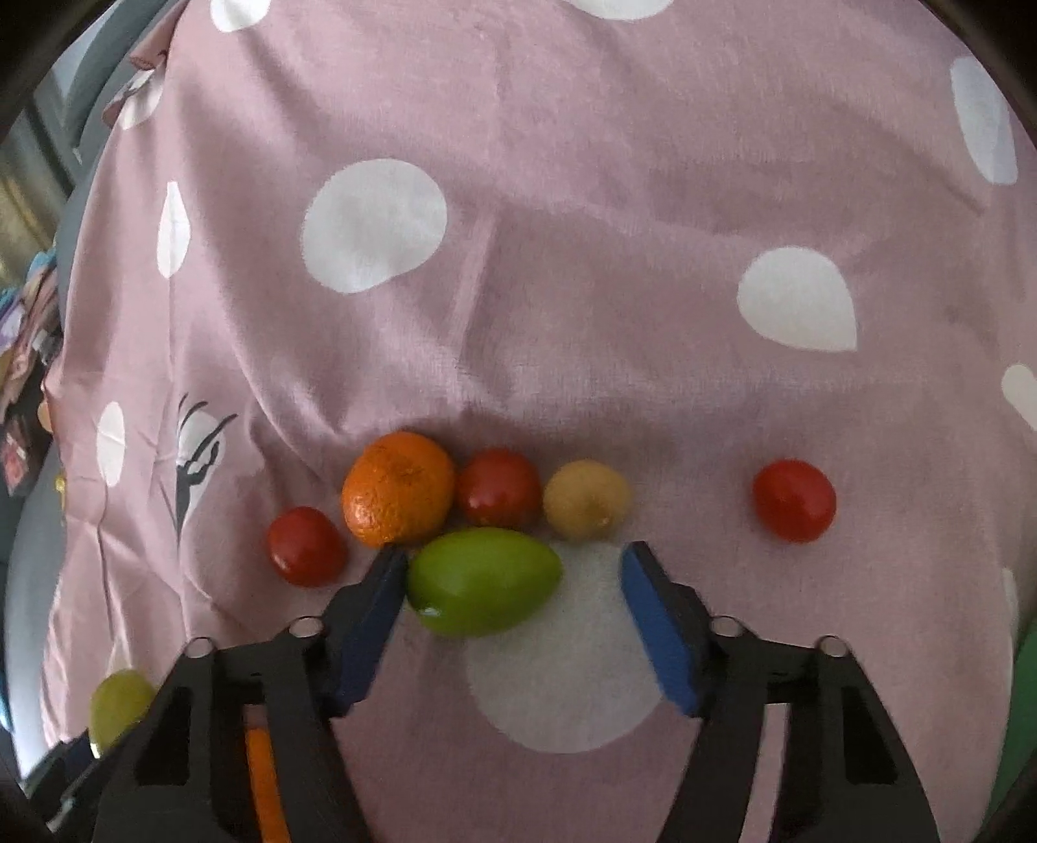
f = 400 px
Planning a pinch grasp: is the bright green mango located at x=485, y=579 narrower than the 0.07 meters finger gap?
Yes
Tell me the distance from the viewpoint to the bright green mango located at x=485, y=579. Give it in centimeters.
About 10.1 centimeters
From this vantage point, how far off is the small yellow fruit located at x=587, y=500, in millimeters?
About 114 millimeters
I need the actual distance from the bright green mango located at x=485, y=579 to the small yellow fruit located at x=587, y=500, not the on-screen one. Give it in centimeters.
About 3.7 centimeters
